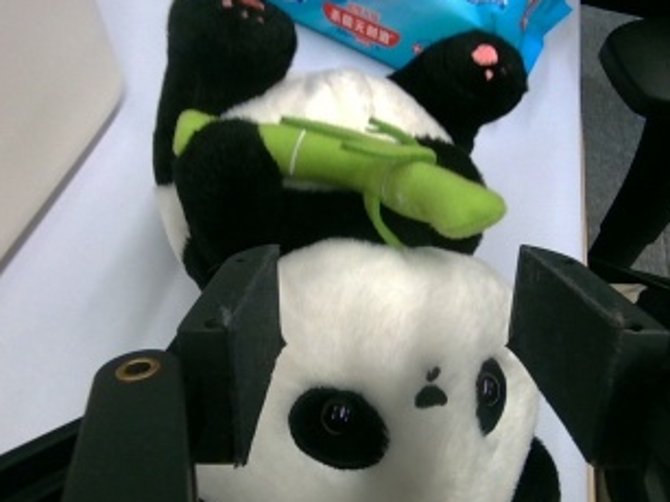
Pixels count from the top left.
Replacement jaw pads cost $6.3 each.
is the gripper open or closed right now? The gripper is open.
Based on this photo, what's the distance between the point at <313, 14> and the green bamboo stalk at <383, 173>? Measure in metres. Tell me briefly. Approximately 0.241 metres.
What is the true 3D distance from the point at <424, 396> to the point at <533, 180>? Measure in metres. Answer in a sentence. I get 0.224 metres.
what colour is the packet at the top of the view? The packet is mostly blue.
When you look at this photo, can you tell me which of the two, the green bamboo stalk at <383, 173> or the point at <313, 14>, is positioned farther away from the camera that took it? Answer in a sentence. I'd go with the point at <313, 14>.
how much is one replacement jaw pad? $6.3 each
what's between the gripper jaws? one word Panda
